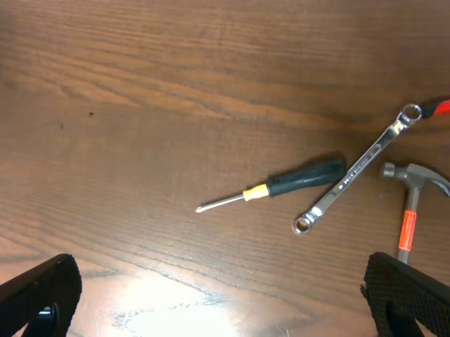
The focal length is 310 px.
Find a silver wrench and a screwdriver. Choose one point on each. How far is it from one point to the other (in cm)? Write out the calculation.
Silver wrench: pixel (410, 115), depth ≈ 29.0 cm
Screwdriver: pixel (324, 172), depth ≈ 28.4 cm
Gap in the image plane ≈ 10.1 cm
Depth gap = 29.0 - 28.4 = 0.6 cm
Total distance = √(gap in the image plane² + depth gap²) = √(10.1² + 0.6²) = 10.1 cm
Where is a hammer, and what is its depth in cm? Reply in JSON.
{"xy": [413, 174], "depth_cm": 27.7}
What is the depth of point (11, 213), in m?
0.34
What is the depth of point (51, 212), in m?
0.34
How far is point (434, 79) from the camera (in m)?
0.30
